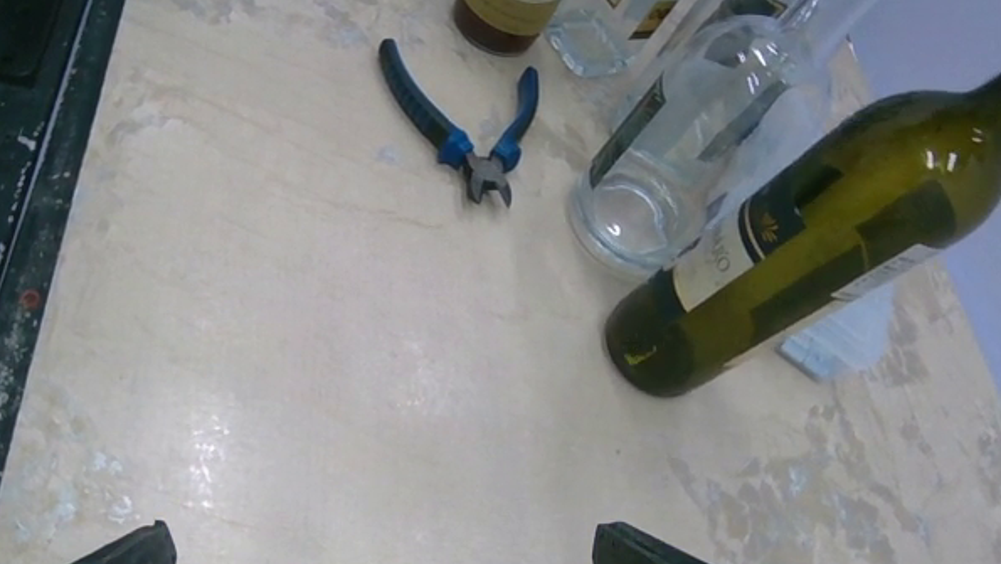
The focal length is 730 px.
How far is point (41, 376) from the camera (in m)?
0.352
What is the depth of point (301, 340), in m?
0.405
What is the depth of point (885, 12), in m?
0.759
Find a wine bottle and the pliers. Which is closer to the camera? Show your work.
Wine bottle: at (894, 186), depth: about 30.5 cm
Pliers: at (483, 172), depth: about 48.4 cm
Depths: 30.5 < 48.4
Answer: wine bottle
